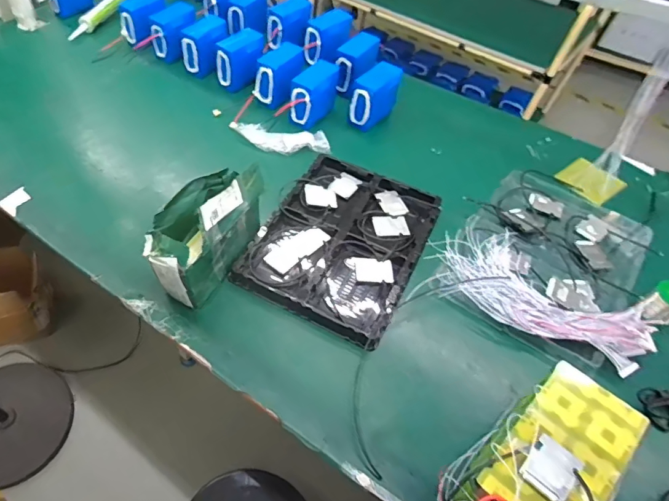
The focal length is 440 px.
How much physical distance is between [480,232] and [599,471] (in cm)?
55.5

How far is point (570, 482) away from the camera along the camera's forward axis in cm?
66.7

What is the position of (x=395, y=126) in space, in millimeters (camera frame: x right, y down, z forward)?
(194, -420, 1574)

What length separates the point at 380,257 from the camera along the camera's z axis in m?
1.057

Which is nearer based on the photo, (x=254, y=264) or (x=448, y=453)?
(x=448, y=453)

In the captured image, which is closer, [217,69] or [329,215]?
[329,215]

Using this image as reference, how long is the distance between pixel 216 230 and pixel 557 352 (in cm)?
71.7

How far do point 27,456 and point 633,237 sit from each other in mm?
1784

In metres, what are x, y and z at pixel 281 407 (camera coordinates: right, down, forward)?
(-0.103, 0.297, 0.818)

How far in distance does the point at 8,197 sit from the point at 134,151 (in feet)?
1.208

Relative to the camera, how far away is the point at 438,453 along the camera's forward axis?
2.695 ft

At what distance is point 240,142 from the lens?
125.8 centimetres

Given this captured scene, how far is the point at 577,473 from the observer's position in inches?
26.57

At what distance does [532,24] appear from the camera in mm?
1828

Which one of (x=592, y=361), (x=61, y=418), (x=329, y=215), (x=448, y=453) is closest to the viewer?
(x=448, y=453)

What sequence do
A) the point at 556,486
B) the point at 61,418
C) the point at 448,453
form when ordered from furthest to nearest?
the point at 61,418 > the point at 448,453 > the point at 556,486

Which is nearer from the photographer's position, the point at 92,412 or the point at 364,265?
the point at 364,265

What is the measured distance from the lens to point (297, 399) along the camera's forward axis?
32.90 inches

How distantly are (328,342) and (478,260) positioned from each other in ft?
1.306

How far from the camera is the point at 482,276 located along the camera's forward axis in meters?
1.032

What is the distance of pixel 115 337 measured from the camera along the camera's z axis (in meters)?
1.465

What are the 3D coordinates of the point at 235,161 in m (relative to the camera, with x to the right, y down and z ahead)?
(-0.283, -0.249, 1.216)

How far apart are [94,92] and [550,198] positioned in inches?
56.05
